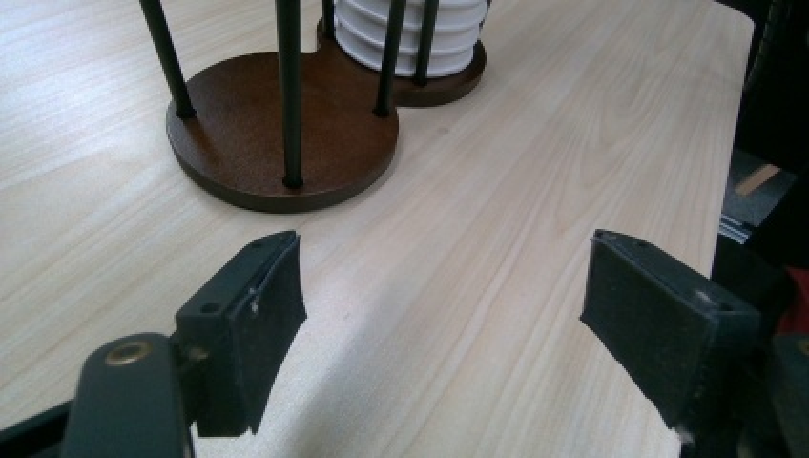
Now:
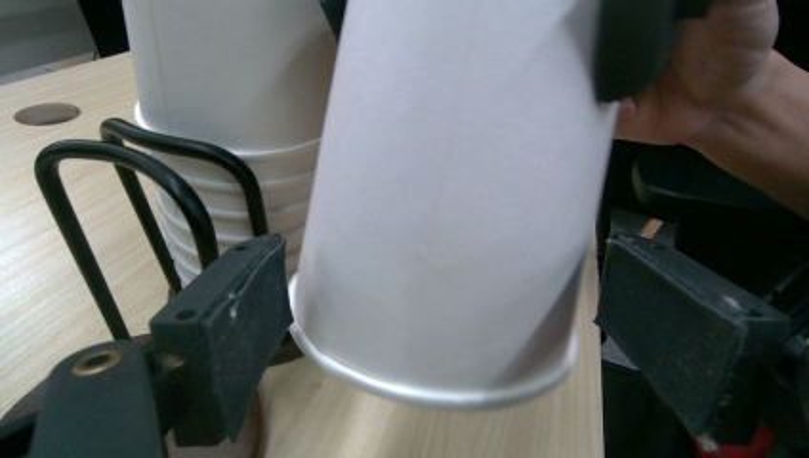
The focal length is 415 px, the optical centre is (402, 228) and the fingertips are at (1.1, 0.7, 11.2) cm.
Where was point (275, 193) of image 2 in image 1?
out of view
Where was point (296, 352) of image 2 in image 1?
[434, 100]
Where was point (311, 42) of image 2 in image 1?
out of view
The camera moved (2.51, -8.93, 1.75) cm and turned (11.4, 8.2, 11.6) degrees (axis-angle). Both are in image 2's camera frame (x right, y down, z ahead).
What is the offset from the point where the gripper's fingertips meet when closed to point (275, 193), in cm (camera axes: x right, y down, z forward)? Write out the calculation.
Same point in image 1: out of view, so can't triangulate
Depth by eye ≈ 16.6 cm
Right of the camera = (x - centre x) * depth / focal length = (275 - 402) * 16.6 / 415 = -5.1 cm
Down from the camera = (y - centre y) * depth / focal length = (193 - 228) * 16.6 / 415 = -1.4 cm
Offset = (right, down, depth) - fingertips = (-5.1, -1.4, 16.6) - (1.1, 0.7, 11.2) = (-6.2, -2.1, 5.4) cm
Between the fingers? no
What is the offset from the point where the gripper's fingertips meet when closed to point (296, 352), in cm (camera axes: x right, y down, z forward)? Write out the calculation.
Same point in image 1: (434, 100)
Lens distortion: small
Without the rotation = (434, 100) rotated by (-11.4, -8.2, -11.6) degrees = (357, 188)
Shift in y = 188 - 352 = -164 px
Pixels from centre = 188 - 228 = -40 px
Depth = (focal length * move down - pixels from centre * move ahead) / shift = (415 * (-8.93) - (-40) * 1.75) / (-164) = (-3705.95 - (-70)) / (-164) = -3635.95 / (-164) = 22.2 cm
Right of the camera = (x - centre x) * depth / focal length = (296 - 402) * 22.2 / 415 = -5.7 cm
Down from the camera = (y - centre y) * depth / focal length = (352 - 228) * 22.2 / 415 = 6.6 cm
Offset = (right, down, depth) - fingertips = (-5.7, 6.6, 22.2) - (1.1, 0.7, 11.2) = (-6.8, 5.9, 11.0) cm
Between the fingers? no
